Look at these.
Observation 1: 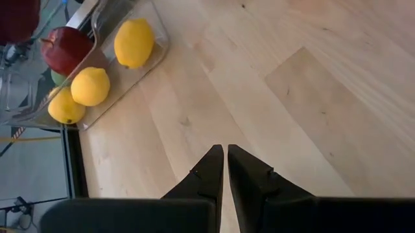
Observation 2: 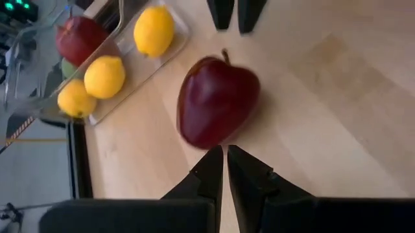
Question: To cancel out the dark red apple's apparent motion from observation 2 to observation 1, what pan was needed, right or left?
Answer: left

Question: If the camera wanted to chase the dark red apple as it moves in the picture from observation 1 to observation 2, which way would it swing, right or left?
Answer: right

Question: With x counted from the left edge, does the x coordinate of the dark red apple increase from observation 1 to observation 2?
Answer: yes

